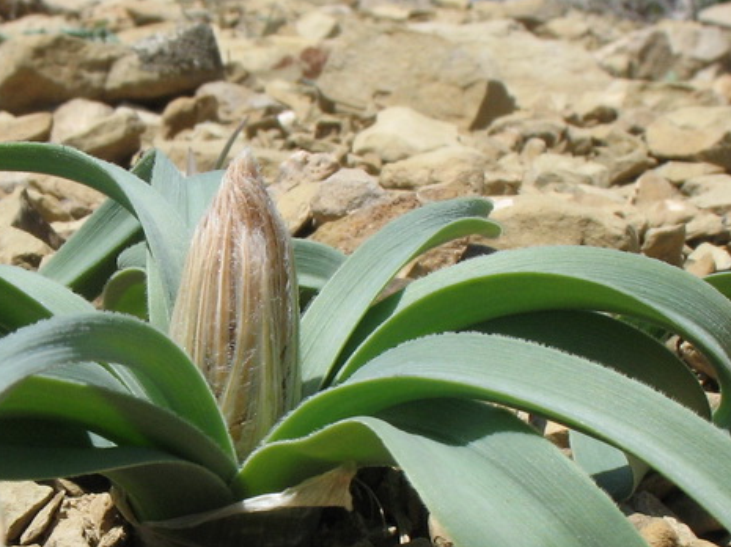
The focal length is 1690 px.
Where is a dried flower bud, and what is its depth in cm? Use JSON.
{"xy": [244, 305], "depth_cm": 34.7}
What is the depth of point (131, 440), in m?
0.34
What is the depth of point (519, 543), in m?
0.31
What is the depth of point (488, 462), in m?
0.32
